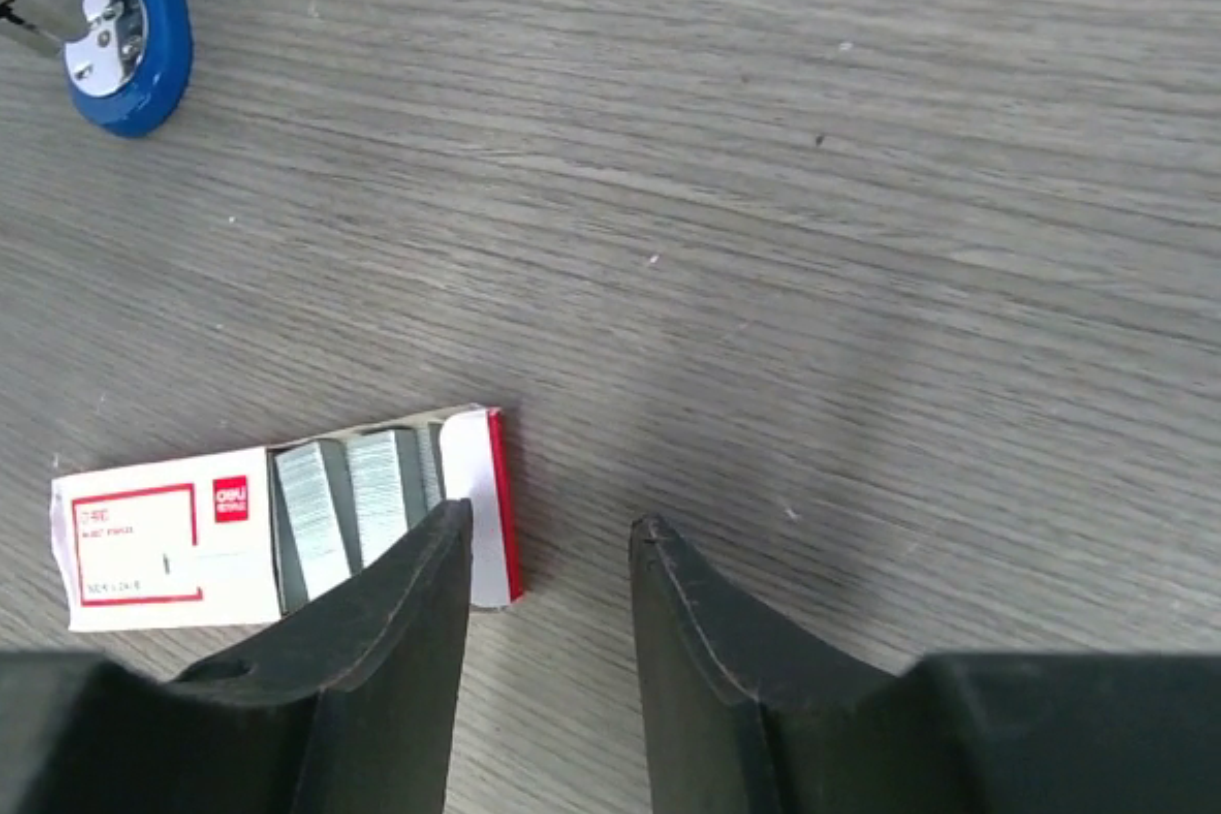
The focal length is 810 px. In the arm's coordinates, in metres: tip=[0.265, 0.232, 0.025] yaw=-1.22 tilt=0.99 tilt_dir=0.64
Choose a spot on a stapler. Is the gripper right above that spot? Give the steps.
Stapler: at (94, 1)
Where the gripper would land: (569, 523)
Gap right in the image ≈ -0.121 m
Gap up in the image ≈ 0.125 m
Image right, in the arm's axes = (cos(yaw), sin(yaw)) = (cos(-1.22), sin(-1.22)) = (0.344, -0.939)
Image up, in the arm's axes = (-sin(yaw), cos(yaw)) = (0.939, 0.344)
Move = gap right × image right + gap up × image up = -0.121 × (0.344, -0.939) + 0.125 × (0.939, 0.344) = (0.076, 0.157) m
Goal = tip + move = (0.265, 0.232) + (0.076, 0.157) = (0.341, 0.389) m
Distance to move = √(0.076² + 0.157²) = 0.174 m
Lined up (within 0.02 m)? 0.174 ≥ 0.02, so no
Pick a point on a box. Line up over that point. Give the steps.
Box: at (232, 538)
Where the gripper would land: (569, 523)
Gap right in the image ≈ -0.075 m
Gap up in the image ≈ -0.005 m
Image right, in the arm's axes = (cos(yaw), sin(yaw)) = (cos(-1.22), sin(-1.22)) = (0.344, -0.939)
Image up, in the arm's axes = (-sin(yaw), cos(yaw)) = (0.939, 0.344)
Move = gap right × image right + gap up × image up = -0.075 × (0.344, -0.939) + (-0.005) × (0.939, 0.344) = (-0.030, 0.069) m
Goal = tip + move = (0.265, 0.232) + (-0.030, 0.069) = (0.235, 0.301) m
Distance to move = √((-0.030)² + 0.069²) = 0.075 m
Lined up before moving (within 0.02 m)? 0.075 ≥ 0.02, so no
